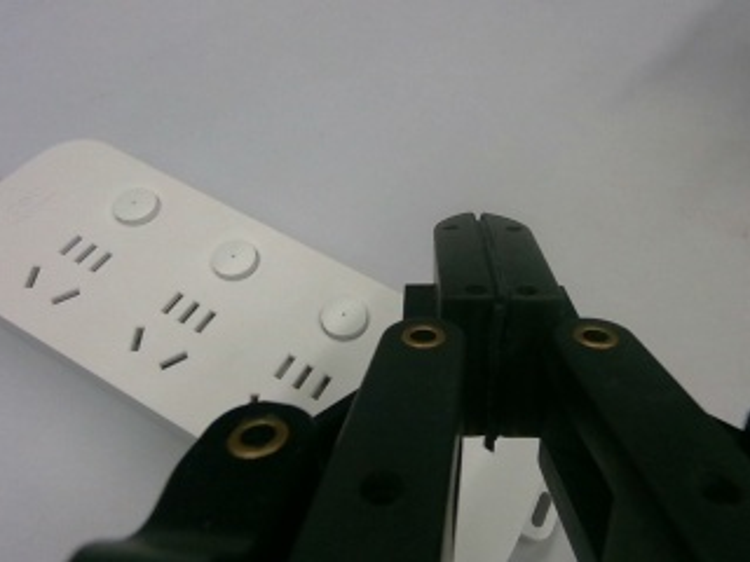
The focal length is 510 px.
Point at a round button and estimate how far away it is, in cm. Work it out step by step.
Pixel: (235, 261)
Edges: (212, 261), (258, 261)
Span in the image = 258 - 212 = 46 px
True span ≈ 1.5 cm
Depth = focal length · true span / span in the image = 510 · 1.5 / 46 = 16.6 cm
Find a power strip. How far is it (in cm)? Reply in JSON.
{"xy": [198, 310], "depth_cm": 15.8}
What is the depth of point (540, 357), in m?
0.071
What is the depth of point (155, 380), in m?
0.146
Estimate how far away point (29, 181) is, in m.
0.177
